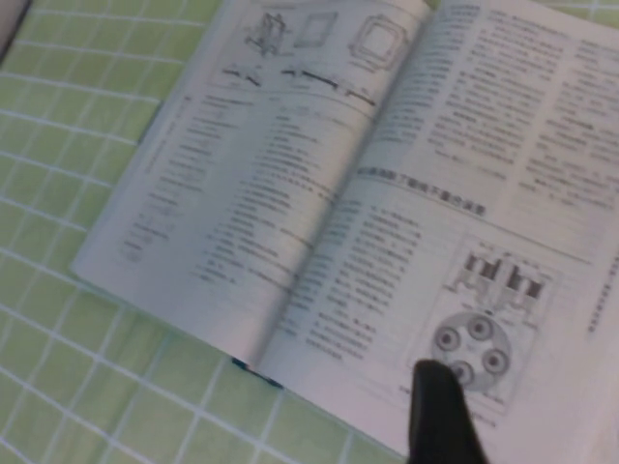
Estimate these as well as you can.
Depth ordering question: the diagram seen at [469, 351] in front of pixel [258, 111] relative to the camera? Reply YES or NO. YES
What is the distance between the camera and pixel [564, 356]? Report lengths in inches. Just the number. 11.1
Pick the nearer of pixel [127, 396] and pixel [328, 394]. pixel [328, 394]
Which of these is closer to the viewer: pixel [548, 154] or pixel [150, 48]? pixel [548, 154]
Check: pixel [427, 45] nearer than 30 inches to camera? Reply YES or NO. YES
